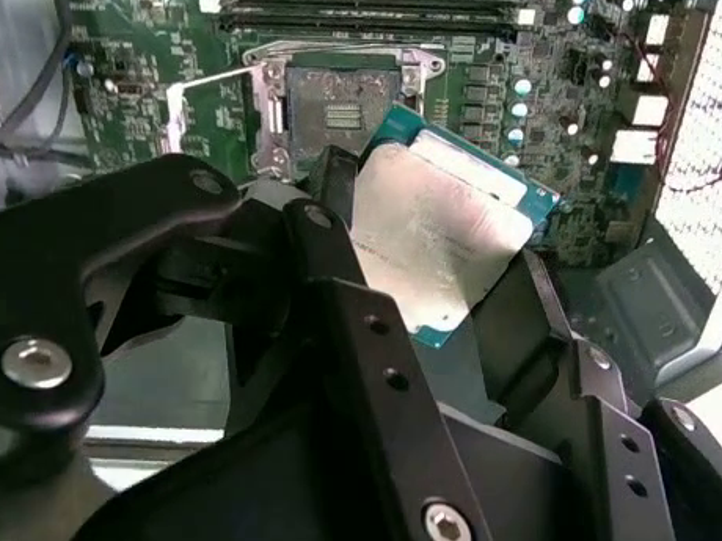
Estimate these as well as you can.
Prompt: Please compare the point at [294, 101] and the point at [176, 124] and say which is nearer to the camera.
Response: The point at [176, 124].

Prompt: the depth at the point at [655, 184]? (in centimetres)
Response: 31.4 centimetres.

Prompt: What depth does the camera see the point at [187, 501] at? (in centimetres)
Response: 6.3 centimetres.

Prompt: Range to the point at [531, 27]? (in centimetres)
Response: 30.5 centimetres.

